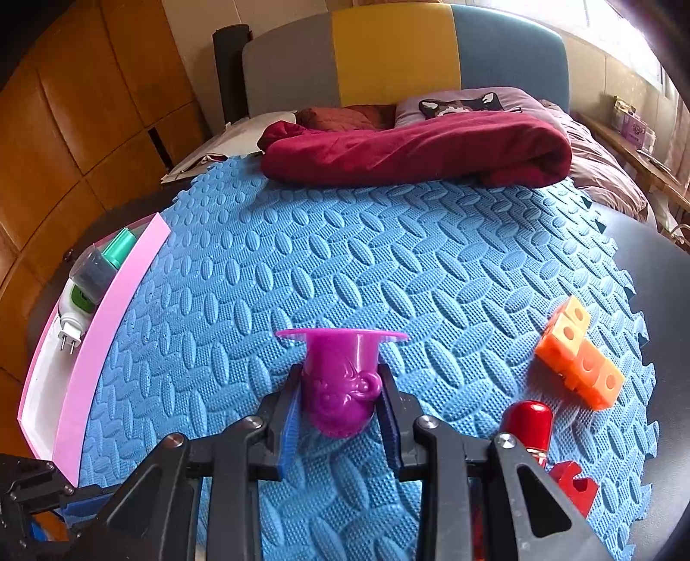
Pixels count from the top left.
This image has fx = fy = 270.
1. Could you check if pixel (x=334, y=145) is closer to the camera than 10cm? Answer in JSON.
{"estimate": false}
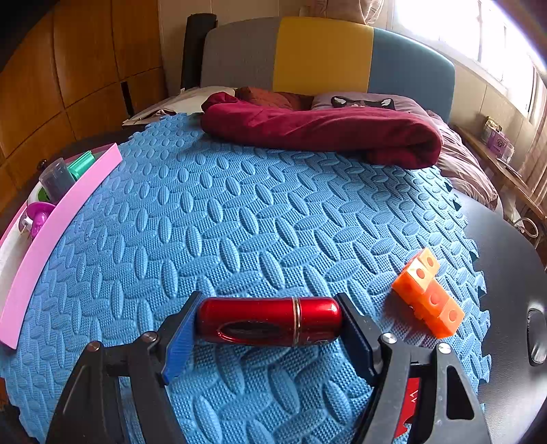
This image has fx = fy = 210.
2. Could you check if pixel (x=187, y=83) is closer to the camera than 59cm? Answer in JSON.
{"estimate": false}
